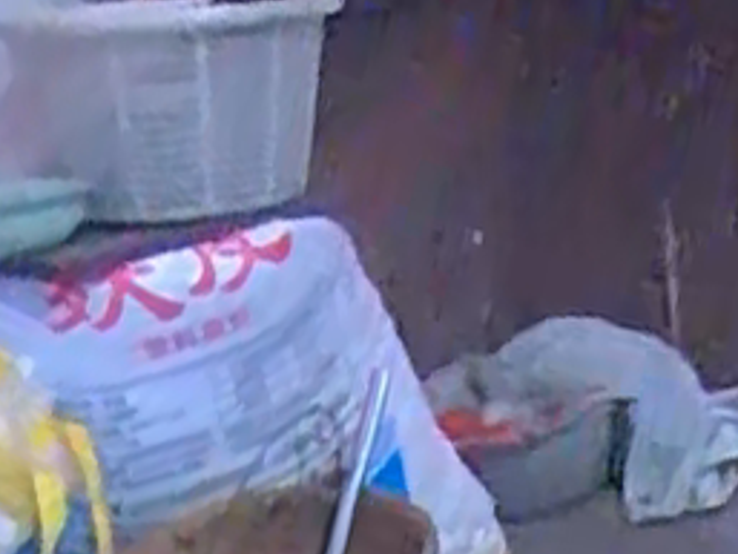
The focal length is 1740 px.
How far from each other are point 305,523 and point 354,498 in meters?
0.07

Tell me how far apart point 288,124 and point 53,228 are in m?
0.28

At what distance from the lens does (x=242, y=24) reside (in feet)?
5.11

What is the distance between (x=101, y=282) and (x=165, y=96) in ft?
0.65

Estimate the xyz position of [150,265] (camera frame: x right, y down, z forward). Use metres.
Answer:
(-0.195, -0.010, 1.557)

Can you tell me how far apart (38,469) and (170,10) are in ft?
1.60

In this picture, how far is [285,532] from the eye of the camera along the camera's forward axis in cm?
165.2

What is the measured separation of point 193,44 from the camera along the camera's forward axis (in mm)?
1603

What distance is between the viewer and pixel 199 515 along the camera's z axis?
1.65 metres

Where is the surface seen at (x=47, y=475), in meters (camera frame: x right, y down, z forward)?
(-0.255, 0.157, 1.377)

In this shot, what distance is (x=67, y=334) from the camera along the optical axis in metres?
1.60

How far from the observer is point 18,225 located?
5.367 feet

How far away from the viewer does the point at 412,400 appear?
5.588 ft

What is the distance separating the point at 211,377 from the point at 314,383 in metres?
0.10

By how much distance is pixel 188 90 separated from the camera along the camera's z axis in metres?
1.60

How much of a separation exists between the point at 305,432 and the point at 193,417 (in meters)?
0.12

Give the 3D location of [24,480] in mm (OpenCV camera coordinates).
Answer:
(-271, 161, 1370)

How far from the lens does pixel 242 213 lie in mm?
1643
